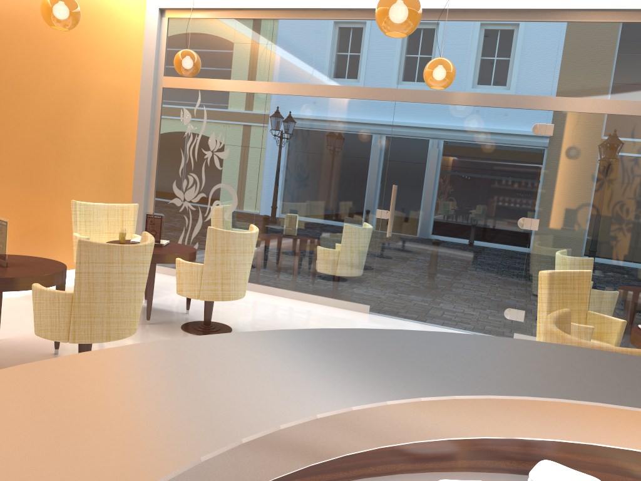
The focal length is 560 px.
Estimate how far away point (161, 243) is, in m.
5.721
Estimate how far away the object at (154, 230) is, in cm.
550.6
